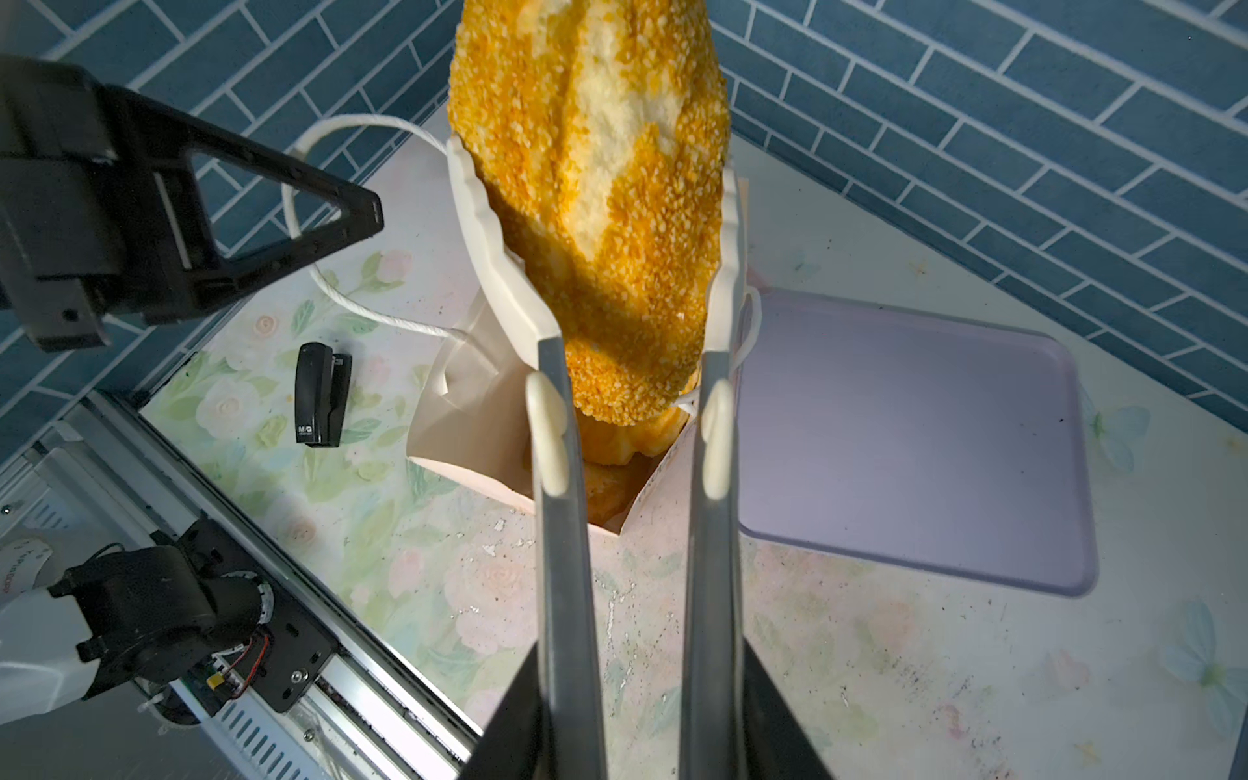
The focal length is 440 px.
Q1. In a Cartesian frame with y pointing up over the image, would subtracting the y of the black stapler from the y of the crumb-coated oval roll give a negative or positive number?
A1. positive

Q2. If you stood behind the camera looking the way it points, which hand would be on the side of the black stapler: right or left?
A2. left

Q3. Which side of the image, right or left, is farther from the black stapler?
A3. right

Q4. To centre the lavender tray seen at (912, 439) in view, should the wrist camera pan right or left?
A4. right

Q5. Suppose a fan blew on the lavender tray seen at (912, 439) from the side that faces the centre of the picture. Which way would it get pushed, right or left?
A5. right

